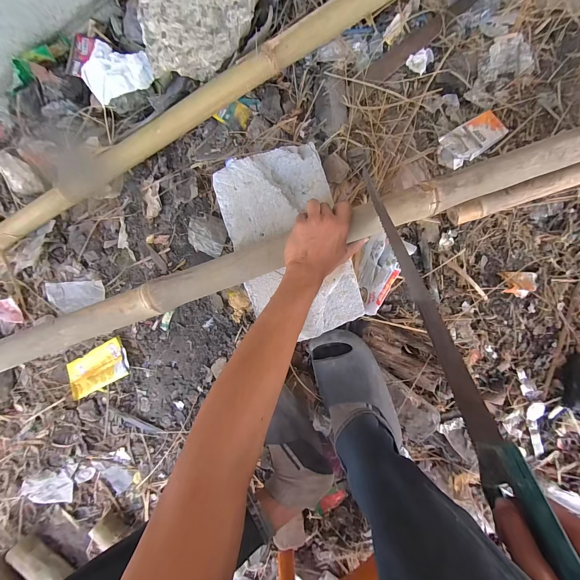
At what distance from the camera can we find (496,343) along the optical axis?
0.55 m

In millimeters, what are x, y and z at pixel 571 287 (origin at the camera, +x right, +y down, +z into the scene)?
(553, -5, 537)

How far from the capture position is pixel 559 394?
0.54 m

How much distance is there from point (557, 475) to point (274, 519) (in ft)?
1.80

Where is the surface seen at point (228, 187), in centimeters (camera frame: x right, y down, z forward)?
(-11.1, -18.3, 48.8)

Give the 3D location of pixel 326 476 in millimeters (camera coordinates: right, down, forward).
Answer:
(69, 353, 519)

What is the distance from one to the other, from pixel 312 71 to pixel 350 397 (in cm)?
66.8

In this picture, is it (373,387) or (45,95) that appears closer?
(373,387)

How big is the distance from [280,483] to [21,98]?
3.208 feet

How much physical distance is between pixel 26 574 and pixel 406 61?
1336 millimetres

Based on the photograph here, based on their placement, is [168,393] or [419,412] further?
[168,393]

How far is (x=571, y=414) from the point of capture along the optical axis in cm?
53.4

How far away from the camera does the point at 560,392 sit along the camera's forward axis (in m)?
0.53

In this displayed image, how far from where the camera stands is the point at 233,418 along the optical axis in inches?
10.38

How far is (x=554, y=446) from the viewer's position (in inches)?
21.08

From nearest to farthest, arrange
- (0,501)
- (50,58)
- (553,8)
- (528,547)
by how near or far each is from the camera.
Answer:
1. (528,547)
2. (553,8)
3. (50,58)
4. (0,501)

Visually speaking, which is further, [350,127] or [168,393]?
[168,393]

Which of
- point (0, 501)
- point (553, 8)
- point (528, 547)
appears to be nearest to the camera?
point (528, 547)

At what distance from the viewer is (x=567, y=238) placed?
0.53 m

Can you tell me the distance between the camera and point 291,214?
1.580 ft

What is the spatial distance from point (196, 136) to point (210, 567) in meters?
0.70

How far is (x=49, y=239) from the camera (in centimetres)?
63.8

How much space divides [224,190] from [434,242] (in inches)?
15.99
